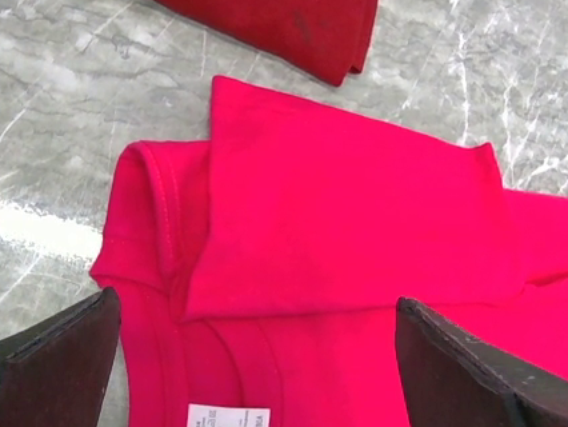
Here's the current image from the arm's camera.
Q1. what depth is the spot at pixel [130, 135] at
Answer in mm. Just the number.
A1. 271

Q2. What's the as-the-crow-flies distance from the spot at pixel [202, 92] to the spot at pixel [203, 287]? Answer in mm. Just the number.
A2. 109

Q3. what is distance between the spot at pixel [523, 211] and the spot at pixel [359, 283]
Answer in mm. Just the number.
A3. 133

Q4. What's the depth of the spot at pixel [523, 211] in this frame? Answer in mm. Just the number.
A4. 340

Q5. How far is the spot at pixel [130, 135] to the spot at pixel [436, 106]? Answer in mm. Just the number.
A5. 191

Q6. the spot at pixel [436, 106] further from lens than the spot at pixel [202, 92]
Return a boolean.
A6. true

Q7. Which one is farther, camera-wise: the spot at pixel [203, 287] or the spot at pixel [359, 283]?
A7. spot at pixel [359, 283]

Q8. How far into the scene is the spot at pixel [276, 199], counting from the camera? Answer in mm. Just the number.
A8. 275

